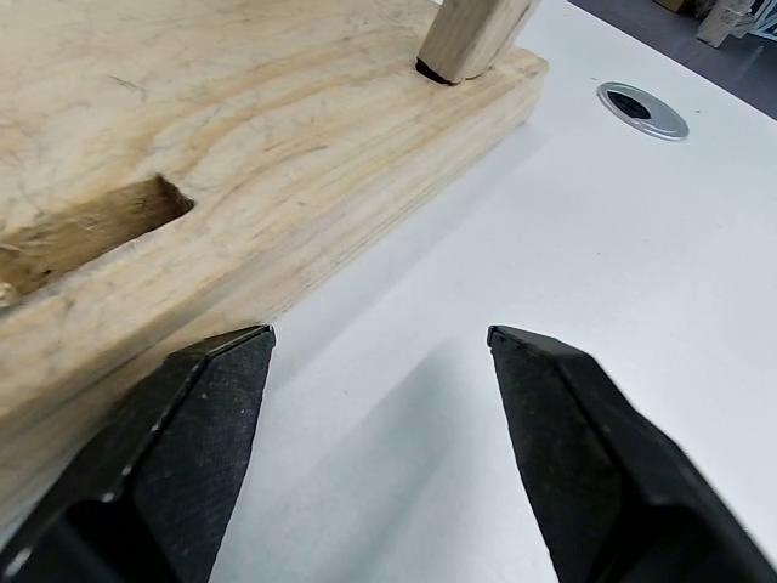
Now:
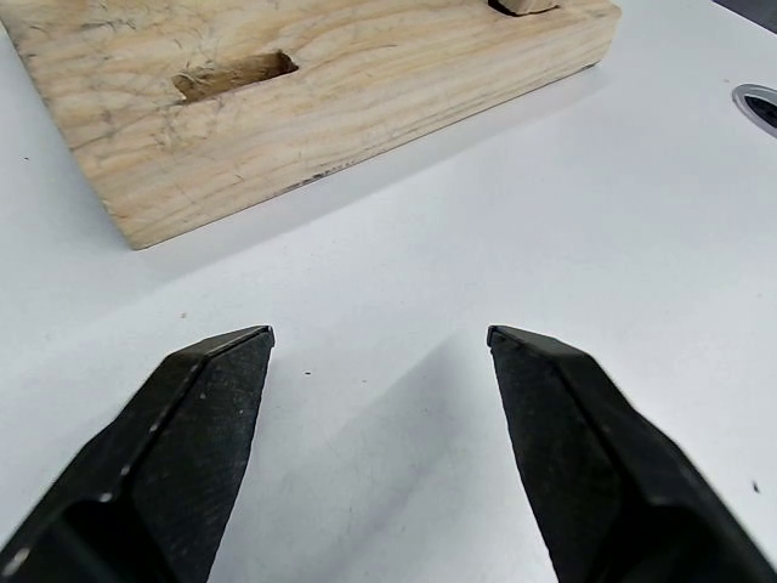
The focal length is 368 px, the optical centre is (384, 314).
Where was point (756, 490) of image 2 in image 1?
hidden
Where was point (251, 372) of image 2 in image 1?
on the gripper
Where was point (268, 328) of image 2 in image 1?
on the gripper
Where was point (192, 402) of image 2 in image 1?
on the gripper
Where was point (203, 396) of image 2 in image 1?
on the gripper
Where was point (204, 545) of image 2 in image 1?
on the gripper
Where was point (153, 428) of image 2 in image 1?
on the gripper
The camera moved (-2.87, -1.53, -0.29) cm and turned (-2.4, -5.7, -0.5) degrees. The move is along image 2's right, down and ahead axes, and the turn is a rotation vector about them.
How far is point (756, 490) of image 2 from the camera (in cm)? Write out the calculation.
In image 1: hidden, so can't triangulate
Estimated depth ≈ 10.3 cm
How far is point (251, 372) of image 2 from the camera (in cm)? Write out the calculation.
In image 1: it moves with the camera, so can't triangulate
Estimated depth ≈ 9.0 cm
